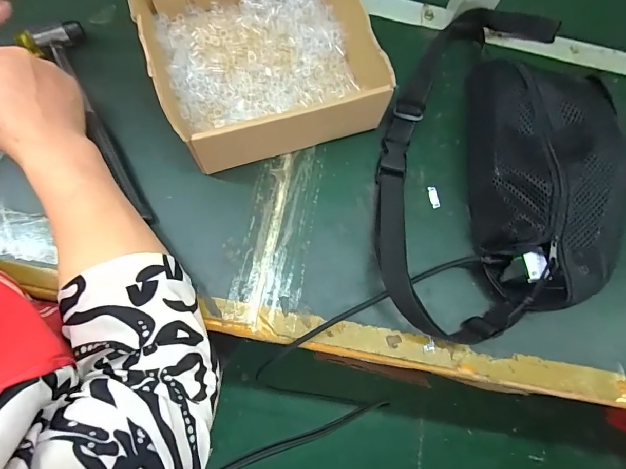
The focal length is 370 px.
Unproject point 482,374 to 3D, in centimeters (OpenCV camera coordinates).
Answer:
(16.0, 13.3, 34.9)

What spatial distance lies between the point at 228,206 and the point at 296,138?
0.315ft

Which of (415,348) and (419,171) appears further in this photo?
(419,171)

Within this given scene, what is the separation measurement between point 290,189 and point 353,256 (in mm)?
94

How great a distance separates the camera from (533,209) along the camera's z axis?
0.339m

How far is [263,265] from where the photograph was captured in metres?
0.364

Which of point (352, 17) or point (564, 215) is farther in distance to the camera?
point (352, 17)

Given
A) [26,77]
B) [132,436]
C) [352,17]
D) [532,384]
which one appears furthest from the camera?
[352,17]

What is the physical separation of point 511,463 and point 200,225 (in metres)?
1.006

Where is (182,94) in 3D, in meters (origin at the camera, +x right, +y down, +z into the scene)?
(-0.133, -0.142, 0.386)

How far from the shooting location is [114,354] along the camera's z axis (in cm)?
26.1

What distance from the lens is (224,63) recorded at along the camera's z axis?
41.2 centimetres

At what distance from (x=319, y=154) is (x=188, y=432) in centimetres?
28.2

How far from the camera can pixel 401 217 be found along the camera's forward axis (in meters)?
0.387

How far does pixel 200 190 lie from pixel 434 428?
888 mm

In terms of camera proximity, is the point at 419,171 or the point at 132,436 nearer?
the point at 132,436

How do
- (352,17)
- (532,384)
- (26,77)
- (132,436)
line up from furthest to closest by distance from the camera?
(352,17) → (532,384) → (26,77) → (132,436)

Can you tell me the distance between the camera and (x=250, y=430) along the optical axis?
0.886m

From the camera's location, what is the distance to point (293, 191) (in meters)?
0.387

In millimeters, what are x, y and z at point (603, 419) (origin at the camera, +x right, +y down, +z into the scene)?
(740, 473, 933)

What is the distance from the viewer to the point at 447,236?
385mm

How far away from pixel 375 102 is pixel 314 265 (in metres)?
0.164

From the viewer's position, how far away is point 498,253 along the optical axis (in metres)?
0.350
